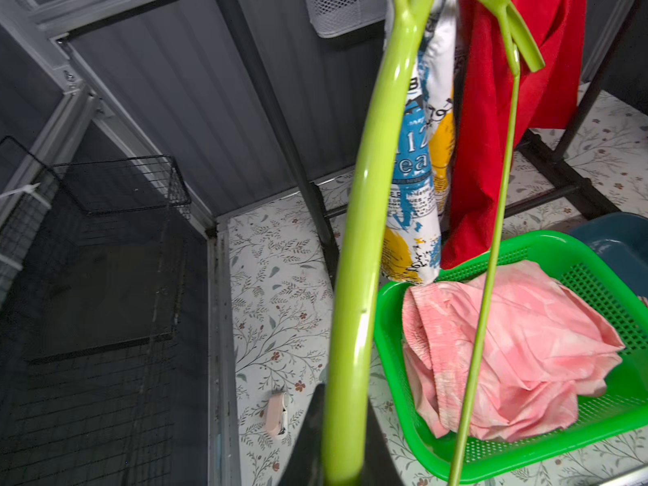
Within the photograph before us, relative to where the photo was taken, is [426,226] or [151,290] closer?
[426,226]

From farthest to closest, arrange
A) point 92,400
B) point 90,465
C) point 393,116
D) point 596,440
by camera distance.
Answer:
point 92,400, point 90,465, point 596,440, point 393,116

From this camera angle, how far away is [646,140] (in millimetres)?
595

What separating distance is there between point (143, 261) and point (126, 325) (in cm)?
8.1

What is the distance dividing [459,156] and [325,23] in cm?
30.4

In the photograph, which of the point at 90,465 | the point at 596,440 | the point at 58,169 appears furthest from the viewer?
the point at 58,169

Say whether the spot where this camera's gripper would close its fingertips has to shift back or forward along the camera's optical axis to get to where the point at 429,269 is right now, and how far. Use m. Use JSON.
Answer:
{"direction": "forward", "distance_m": 0.260}

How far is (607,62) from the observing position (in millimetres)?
427

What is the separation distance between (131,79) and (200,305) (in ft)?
1.484

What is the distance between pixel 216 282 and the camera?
2.342ft

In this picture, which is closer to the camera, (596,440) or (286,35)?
(596,440)

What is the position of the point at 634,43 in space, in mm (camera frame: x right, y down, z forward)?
(787, -474, 644)

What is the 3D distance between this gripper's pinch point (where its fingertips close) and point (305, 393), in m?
0.453

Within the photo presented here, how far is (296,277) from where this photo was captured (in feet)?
2.072

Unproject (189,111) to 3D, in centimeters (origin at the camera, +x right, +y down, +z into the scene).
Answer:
(-28.6, -26.4, 60.2)

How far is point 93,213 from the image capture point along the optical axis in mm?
432

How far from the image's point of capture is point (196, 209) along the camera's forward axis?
2.522 ft

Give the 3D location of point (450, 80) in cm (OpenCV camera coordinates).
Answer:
(11.3, -13.4, 23.5)

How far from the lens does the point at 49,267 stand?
0.350 meters

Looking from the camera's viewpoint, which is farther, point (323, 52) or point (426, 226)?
point (323, 52)

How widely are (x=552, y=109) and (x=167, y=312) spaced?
2.499 ft

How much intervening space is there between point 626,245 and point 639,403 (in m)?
0.303

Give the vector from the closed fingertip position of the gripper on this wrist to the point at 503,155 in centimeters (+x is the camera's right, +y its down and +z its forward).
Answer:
(19.3, -14.1, 19.5)

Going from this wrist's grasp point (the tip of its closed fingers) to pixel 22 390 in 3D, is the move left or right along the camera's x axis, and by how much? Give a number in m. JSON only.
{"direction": "left", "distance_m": 0.309}

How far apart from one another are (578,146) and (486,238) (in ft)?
1.677

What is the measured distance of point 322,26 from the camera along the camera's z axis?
0.441m

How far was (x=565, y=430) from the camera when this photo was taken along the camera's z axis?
0.320 metres
